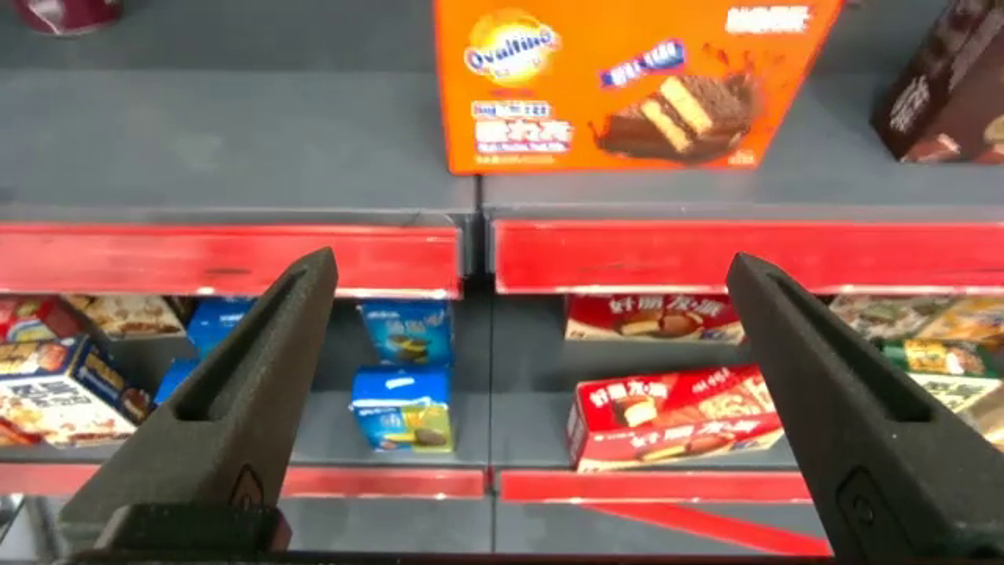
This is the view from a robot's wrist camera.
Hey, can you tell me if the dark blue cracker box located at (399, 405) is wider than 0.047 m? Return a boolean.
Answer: True
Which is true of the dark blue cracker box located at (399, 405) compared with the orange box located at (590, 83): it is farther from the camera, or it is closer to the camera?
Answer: Farther
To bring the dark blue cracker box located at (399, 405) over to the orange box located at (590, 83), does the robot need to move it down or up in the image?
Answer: Up
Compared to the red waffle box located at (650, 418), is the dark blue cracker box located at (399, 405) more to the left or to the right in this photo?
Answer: Left
